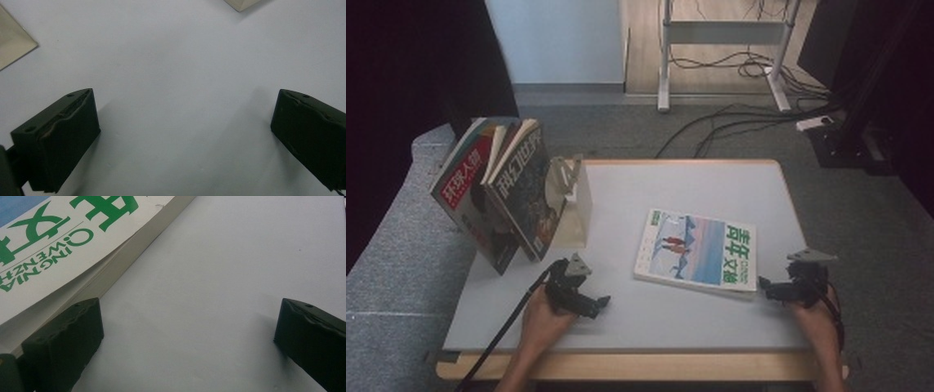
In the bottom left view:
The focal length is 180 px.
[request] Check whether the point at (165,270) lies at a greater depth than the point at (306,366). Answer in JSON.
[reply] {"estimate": true}
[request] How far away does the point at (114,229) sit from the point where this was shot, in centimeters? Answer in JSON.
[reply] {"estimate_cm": 11.1}
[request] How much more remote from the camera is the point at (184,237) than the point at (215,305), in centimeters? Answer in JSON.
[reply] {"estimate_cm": 2.4}
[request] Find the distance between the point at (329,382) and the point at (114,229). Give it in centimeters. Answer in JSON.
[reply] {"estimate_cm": 12.7}
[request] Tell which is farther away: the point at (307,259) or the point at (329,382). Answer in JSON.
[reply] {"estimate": "point at (307,259)"}
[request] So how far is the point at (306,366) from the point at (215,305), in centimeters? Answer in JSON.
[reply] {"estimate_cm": 5.1}
